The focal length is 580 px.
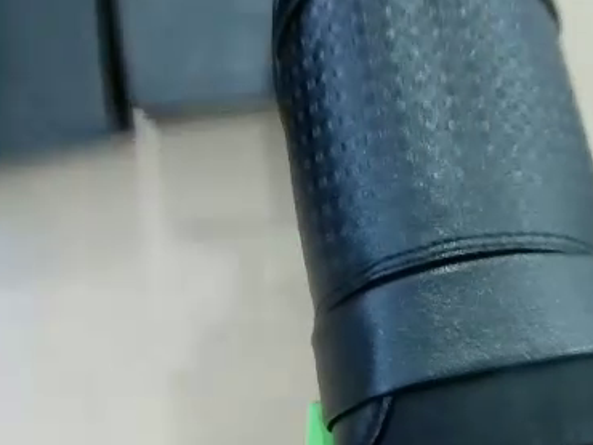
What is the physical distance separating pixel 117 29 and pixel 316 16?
0.21 m

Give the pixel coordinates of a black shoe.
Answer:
[438,172]

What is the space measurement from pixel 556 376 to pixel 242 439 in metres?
0.29

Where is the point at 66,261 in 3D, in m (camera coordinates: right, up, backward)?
(-0.148, -0.023, -0.354)

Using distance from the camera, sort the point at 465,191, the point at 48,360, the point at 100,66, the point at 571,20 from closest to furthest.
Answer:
the point at 465,191 < the point at 100,66 < the point at 48,360 < the point at 571,20

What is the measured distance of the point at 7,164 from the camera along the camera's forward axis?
0.36 m

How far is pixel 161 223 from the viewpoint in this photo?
14.15 inches

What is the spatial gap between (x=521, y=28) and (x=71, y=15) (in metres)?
0.25

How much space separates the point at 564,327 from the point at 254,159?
29.0 centimetres

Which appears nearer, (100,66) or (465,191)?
(465,191)

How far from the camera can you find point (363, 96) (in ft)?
0.37

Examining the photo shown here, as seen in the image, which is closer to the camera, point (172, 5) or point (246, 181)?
point (172, 5)

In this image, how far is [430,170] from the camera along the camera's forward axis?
0.339 feet

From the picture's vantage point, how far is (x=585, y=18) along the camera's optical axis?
1.269ft

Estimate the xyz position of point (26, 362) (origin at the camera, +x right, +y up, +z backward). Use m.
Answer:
(-0.179, -0.088, -0.347)

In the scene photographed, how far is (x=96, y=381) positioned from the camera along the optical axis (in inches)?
13.72

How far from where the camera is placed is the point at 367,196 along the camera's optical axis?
0.11 m

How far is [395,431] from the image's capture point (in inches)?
3.72
